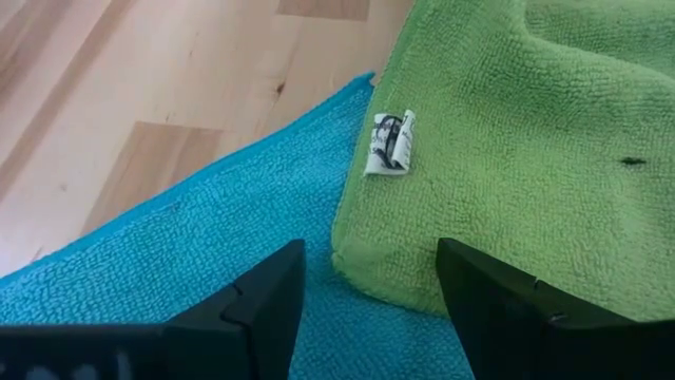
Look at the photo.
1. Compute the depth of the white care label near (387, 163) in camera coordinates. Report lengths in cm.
about 12.0cm
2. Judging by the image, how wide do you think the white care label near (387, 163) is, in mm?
about 15mm
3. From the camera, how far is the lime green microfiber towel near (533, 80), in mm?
about 132mm
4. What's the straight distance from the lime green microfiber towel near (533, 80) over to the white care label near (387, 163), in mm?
about 69mm
